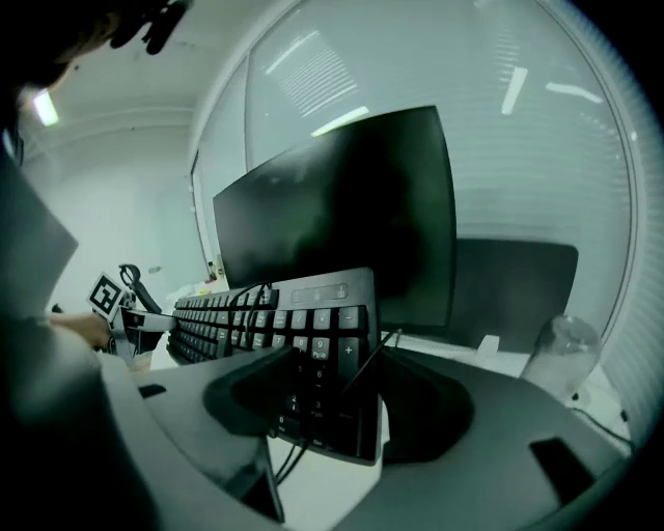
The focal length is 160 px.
Q1. Not the pixel distance, the real one: how far is the spot at pixel x=214, y=284 from the keyboard at x=269, y=310, in m? Digits only.
A1. 1.471

Q2. How long would a straight line from the spot at pixel x=206, y=269 to the spot at pixel x=215, y=333 be, in m? Digits only.
A2. 2.849

Q3. The spot at pixel x=241, y=304 — depth, in m? Digits only.
A3. 0.122

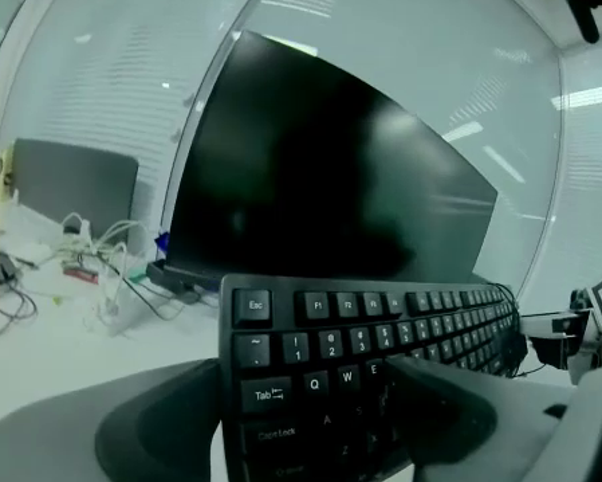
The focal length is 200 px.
Q4. Not the pixel distance, the real one: how far is the keyboard at x=364, y=333 from the spot at pixel x=191, y=392, in m? Digits only.
A4. 0.085

Q5. How long would a straight line from the spot at pixel x=221, y=136 to the spot at pixel x=347, y=322 be, in m? Digits only.
A5. 0.257

Q6. The keyboard at x=364, y=333 — depth, in m? Digits only.
A6. 0.097

